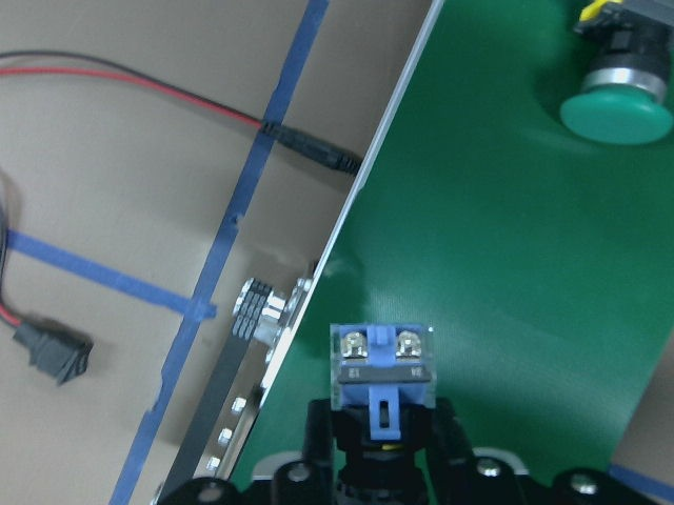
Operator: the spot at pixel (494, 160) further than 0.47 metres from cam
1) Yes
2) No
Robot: 2)
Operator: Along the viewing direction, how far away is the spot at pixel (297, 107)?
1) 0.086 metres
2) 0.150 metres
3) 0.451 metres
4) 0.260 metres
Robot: 4)
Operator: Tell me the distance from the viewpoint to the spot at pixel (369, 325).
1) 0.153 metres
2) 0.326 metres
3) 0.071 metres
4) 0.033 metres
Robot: 1)
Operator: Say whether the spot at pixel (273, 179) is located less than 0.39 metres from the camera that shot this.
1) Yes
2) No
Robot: 1)
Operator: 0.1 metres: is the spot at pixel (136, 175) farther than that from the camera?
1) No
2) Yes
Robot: 2)
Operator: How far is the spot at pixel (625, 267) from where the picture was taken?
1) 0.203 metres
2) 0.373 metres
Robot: 1)
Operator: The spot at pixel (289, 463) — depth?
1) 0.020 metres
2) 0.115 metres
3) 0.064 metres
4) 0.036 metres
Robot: 2)
